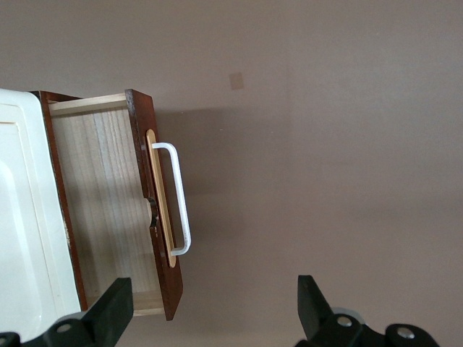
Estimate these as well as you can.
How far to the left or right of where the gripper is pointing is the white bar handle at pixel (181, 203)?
2.4 inches to the left
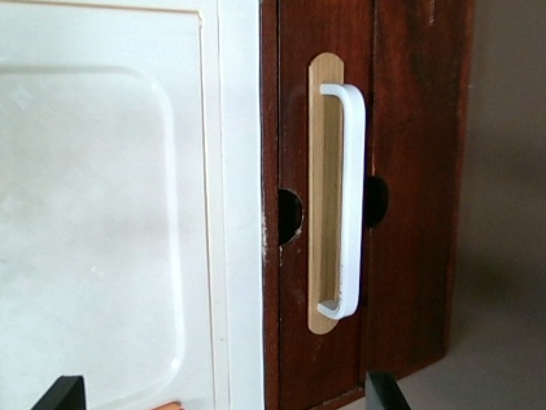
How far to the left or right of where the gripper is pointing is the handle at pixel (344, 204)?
2.8 inches to the right
